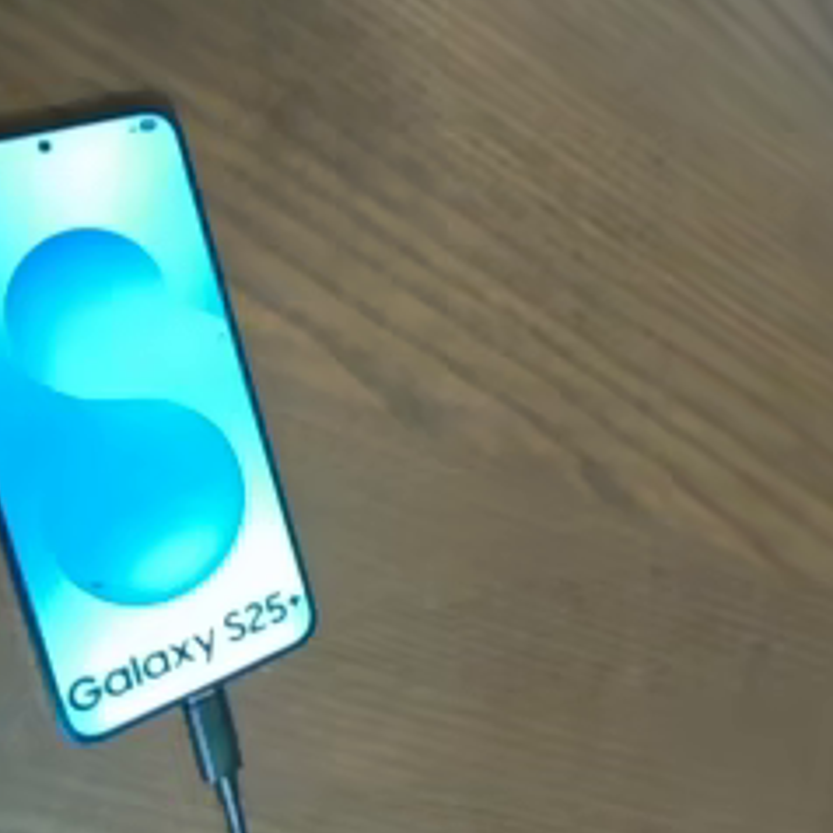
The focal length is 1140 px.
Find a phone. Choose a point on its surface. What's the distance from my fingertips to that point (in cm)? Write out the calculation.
Where the fingertips would meet: at (445, 719), depth ~ 9.5 cm
Phone: at (54, 225), depth ~ 29.5 cm
Ahead = object depth - fingertip depth = 29.5 - 9.5 = 20.0 cm
Right of the fingertips ~ -10.4 cm
Down from the fingertips ~ -5.7 cm
Distance = sqrt(ahead**2 + right**2 + down**2) = sqrt(20.0**2 + (-10.4)**2 + (-5.7)**2) = 23.3 cm
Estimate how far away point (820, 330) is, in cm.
47.6
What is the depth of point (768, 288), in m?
0.459
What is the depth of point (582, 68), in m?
0.411
